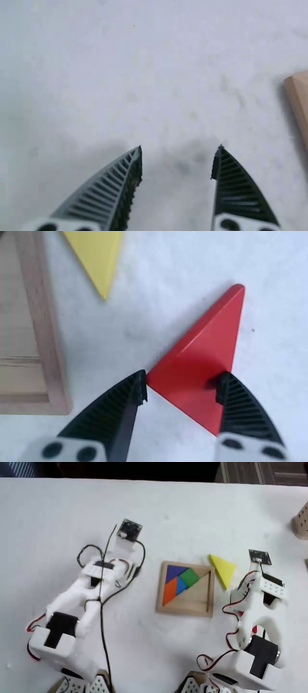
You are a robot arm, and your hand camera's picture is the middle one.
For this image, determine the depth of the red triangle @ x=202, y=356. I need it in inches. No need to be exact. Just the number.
5

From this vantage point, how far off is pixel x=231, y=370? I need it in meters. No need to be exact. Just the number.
0.13

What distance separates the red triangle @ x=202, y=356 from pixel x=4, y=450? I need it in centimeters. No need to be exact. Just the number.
16

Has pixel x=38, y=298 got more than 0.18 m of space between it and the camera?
No

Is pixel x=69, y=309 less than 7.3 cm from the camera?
No

